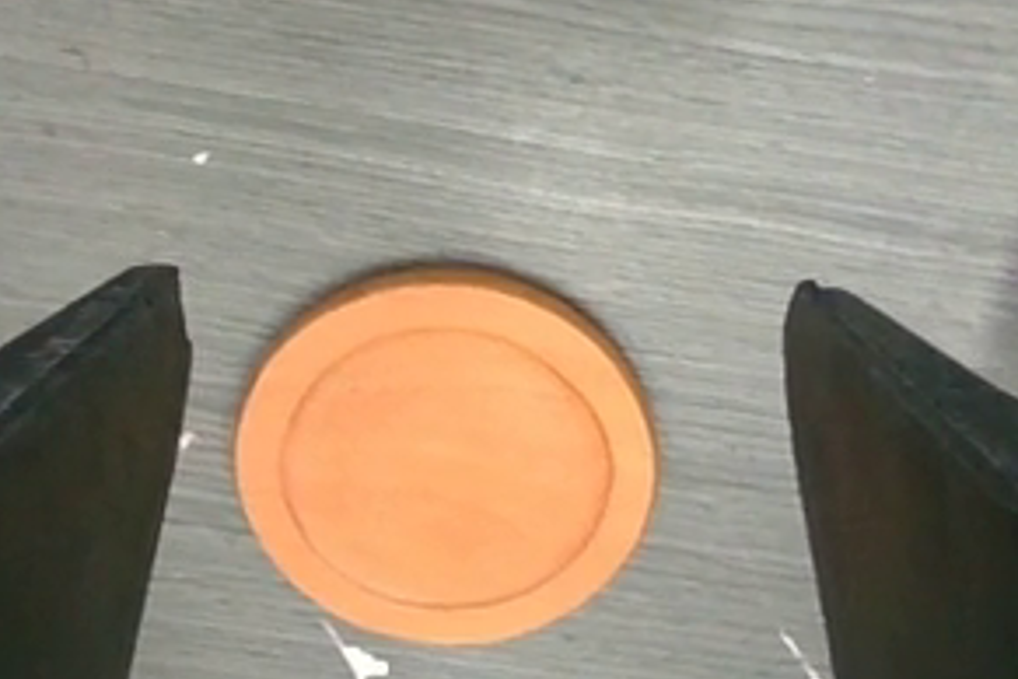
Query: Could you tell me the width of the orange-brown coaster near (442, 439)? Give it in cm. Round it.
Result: 9 cm.
